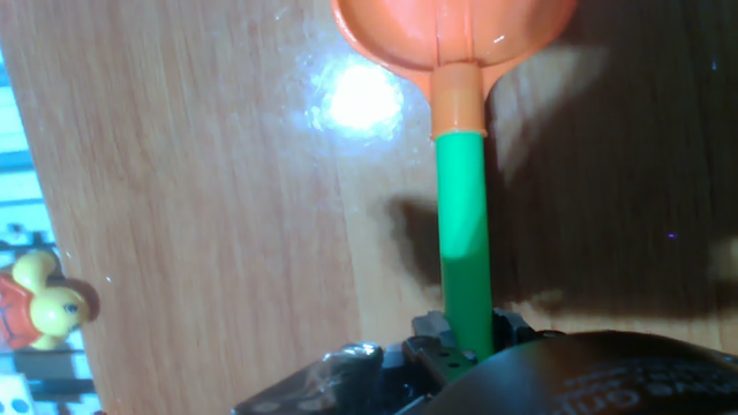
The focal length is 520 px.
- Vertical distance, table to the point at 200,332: 0.0 inches
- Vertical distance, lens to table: 10.1 inches
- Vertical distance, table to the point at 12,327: 1.2 inches
